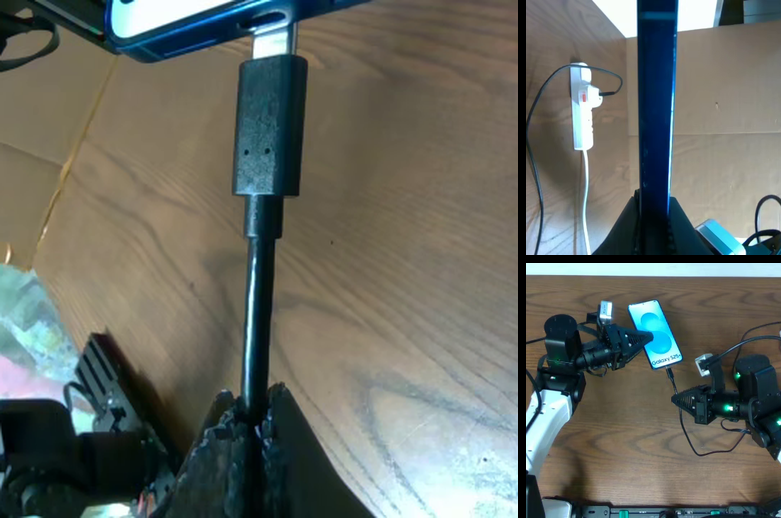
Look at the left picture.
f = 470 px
> quick check: the spot at pixel (420, 309) or the charger seen at (268, 130) closer to cam?
[A] the charger seen at (268, 130)
[B] the spot at pixel (420, 309)
[A]
> What depth would a depth sensor at the camera report for the spot at pixel (133, 228)?
[A] 905 mm
[B] 1328 mm
[C] 617 mm
[D] 421 mm
[C]
> The spot at pixel (74, 208) is how far from the camera?
[A] 99 mm
[B] 780 mm
[C] 198 mm
[D] 393 mm
[B]
> In this image, is the spot at pixel (108, 300) over 300 mm away from the camera?
[A] No
[B] Yes
[B]
> Give me the direct distance from the spot at pixel (108, 300) to the charger seen at (268, 130).
[A] 579 mm
[B] 1119 mm
[A]
> closer one? the spot at pixel (406, 255) / the spot at pixel (177, 68)
[A] the spot at pixel (406, 255)
[B] the spot at pixel (177, 68)
[A]
